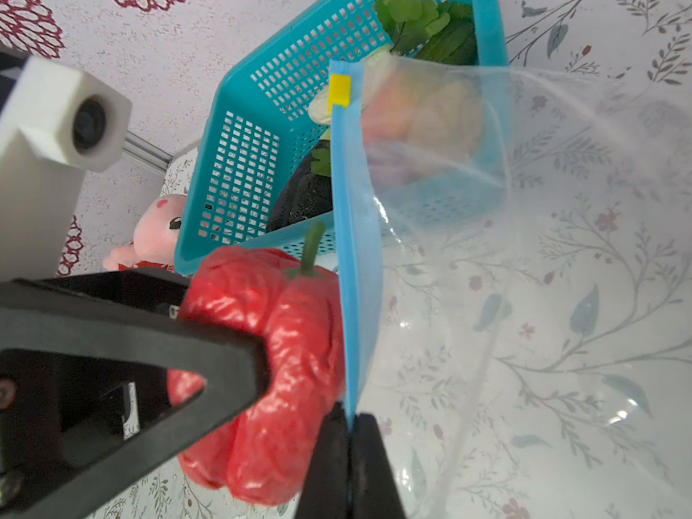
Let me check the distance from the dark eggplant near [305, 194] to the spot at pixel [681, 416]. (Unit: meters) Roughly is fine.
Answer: 0.31 metres
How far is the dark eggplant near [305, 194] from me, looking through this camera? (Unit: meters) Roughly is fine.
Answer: 0.38 metres
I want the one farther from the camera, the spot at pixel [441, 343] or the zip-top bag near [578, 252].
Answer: The spot at pixel [441, 343]
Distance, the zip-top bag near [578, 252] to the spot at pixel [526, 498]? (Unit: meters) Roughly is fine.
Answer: 0.15 metres
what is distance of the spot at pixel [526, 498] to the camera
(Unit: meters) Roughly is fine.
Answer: 0.25 metres
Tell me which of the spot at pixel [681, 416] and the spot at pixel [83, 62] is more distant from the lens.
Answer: The spot at pixel [83, 62]
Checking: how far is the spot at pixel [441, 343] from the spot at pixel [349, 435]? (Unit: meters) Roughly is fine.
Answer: 0.23 metres
